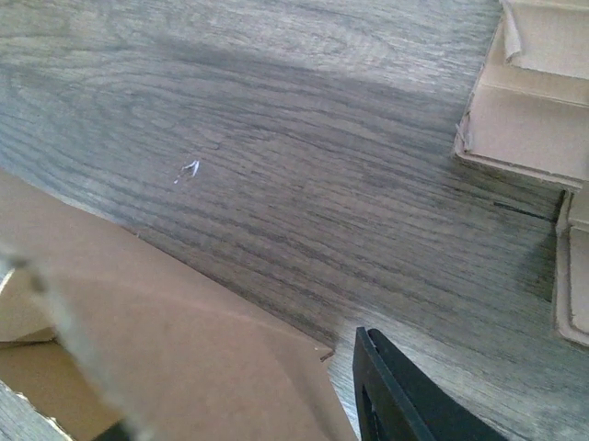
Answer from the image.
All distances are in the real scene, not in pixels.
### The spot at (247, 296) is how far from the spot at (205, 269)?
Approx. 3.4 cm.

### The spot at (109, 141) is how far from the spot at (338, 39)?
Approx. 19.2 cm.

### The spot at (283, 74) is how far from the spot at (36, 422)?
Approx. 29.1 cm.

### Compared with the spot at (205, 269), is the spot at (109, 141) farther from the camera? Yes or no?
Yes.

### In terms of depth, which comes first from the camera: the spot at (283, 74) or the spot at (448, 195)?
The spot at (448, 195).

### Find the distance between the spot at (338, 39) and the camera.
Approx. 24.7 cm.

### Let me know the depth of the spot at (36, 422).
Approx. 23.9 cm.

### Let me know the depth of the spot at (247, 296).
Approx. 21.9 cm.

